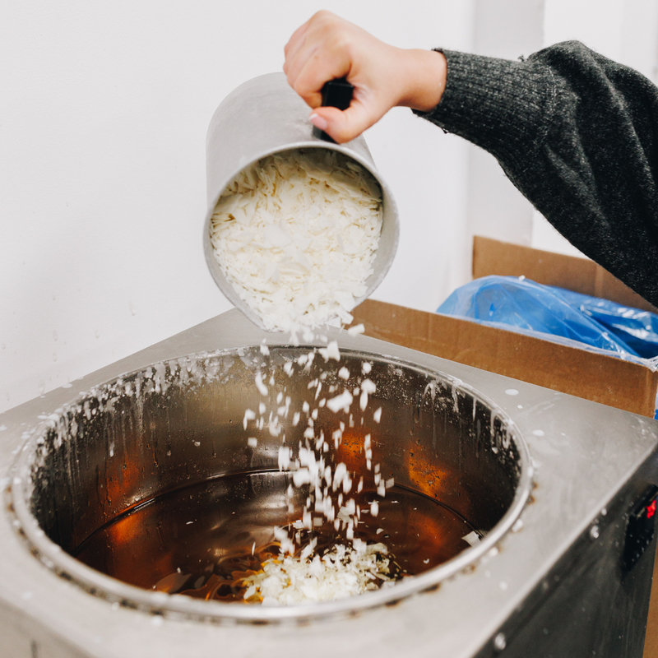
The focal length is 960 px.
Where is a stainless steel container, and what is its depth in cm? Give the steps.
Pixel: (210, 444)
Edge pixels: (17, 485), (523, 448)
Apparent span = √((523 − 17)² + (485 − 448)²) = 507 px
Actual span ≈ 42.2 cm
Distance = focal length × actual span / apparent span = 960 × 42.2 / 507 = 79.9 cm
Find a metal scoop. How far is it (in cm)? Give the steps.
Pixel: (277, 132)
Edge pixels: (230, 93), (376, 285)
Apparent span = √((376 − 230)² + (285 − 93)²) = 241 px
Actual span ≈ 16.7 cm
Distance = focal length × actual span / apparent span = 960 × 16.7 / 241 = 66.5 cm
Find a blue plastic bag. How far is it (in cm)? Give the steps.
Pixel: (539, 312)
Edge pixels: (453, 292), (657, 338)
Apparent span = √((657 − 453)² + (338 − 292)²) = 209 px
Actual span ≈ 24.1 cm
Distance = focal length × actual span / apparent span = 960 × 24.1 / 209 = 110.7 cm
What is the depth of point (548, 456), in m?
0.685
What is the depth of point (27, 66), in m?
0.758
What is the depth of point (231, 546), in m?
0.769
